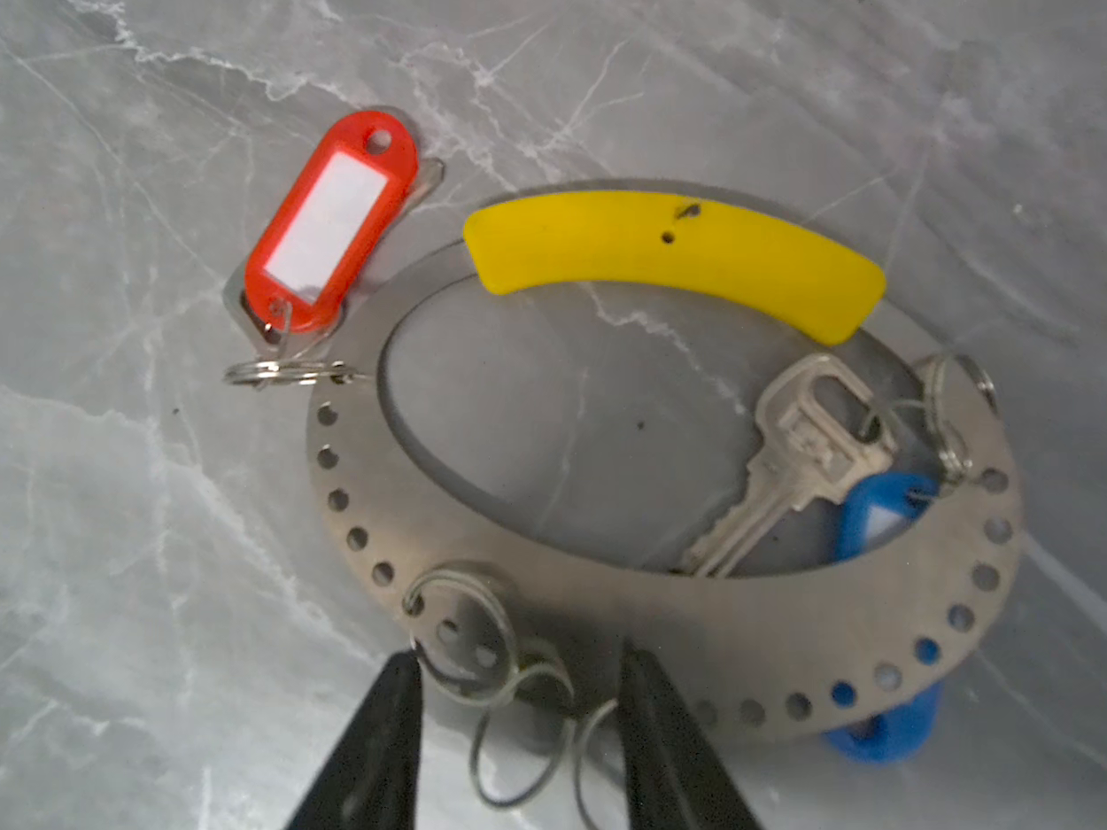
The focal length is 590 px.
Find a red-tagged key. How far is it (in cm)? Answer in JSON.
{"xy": [344, 202], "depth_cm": 12.8}
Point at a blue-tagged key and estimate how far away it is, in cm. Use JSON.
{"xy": [887, 501], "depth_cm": 11.2}
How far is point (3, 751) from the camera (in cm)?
11.9
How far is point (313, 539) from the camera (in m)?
0.121
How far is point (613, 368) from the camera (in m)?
0.122
